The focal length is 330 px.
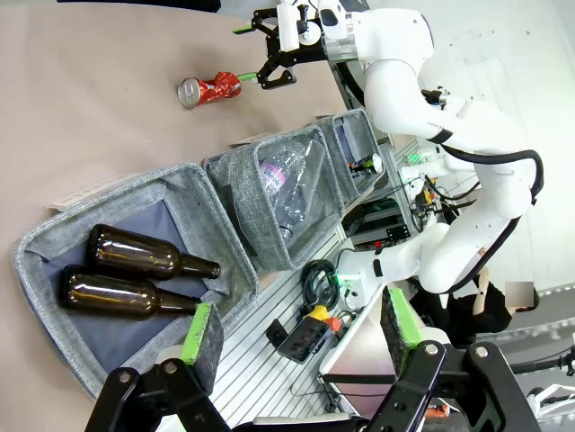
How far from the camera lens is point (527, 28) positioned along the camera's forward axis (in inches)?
80.05

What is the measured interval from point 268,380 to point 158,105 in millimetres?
647

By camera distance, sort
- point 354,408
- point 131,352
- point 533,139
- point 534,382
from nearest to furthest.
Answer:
point 131,352 → point 354,408 → point 534,382 → point 533,139

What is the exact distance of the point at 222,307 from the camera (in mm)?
479

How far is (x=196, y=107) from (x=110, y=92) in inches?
6.78

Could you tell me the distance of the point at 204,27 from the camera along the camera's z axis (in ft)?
1.99

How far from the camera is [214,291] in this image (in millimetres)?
489

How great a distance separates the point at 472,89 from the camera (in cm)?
263.2

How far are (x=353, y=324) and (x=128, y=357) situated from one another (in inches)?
31.31

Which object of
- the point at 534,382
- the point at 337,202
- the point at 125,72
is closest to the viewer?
the point at 125,72

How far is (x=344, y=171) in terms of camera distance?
0.80m

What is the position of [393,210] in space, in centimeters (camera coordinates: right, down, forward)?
(78.8, -8.0, 234.9)

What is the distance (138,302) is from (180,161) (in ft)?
0.80

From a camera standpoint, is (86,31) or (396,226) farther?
(396,226)

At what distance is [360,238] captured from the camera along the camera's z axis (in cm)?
227.7

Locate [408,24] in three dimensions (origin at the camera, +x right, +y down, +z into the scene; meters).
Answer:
(0.189, -0.306, 0.421)

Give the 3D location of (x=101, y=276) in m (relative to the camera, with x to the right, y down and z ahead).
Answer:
(-0.218, 0.066, 0.337)

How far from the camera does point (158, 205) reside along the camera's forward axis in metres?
0.45

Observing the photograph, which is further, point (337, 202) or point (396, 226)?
point (396, 226)

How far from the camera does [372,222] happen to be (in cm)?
245.6

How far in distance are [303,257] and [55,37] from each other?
1.829 feet

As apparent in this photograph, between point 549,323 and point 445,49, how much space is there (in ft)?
9.76
